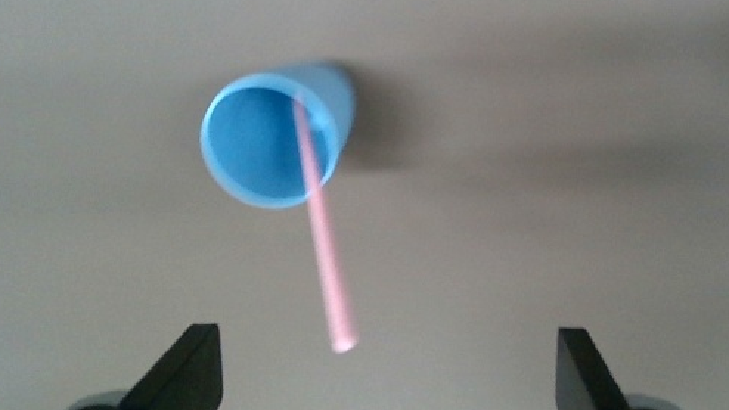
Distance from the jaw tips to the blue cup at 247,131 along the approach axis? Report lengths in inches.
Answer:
8.7 in.
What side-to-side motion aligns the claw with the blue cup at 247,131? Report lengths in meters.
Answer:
0.110 m left.
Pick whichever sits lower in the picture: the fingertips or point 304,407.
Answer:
Point 304,407.
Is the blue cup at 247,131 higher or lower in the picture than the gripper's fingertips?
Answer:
Higher.
